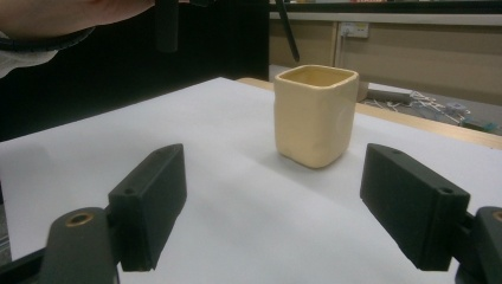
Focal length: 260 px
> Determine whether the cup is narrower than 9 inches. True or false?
true
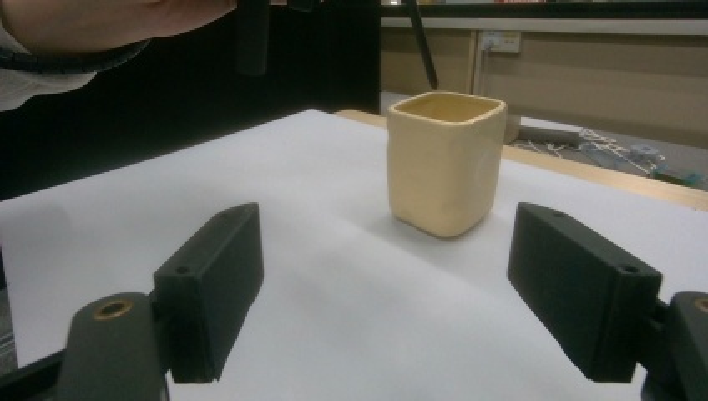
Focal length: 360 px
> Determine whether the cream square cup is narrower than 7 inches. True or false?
true
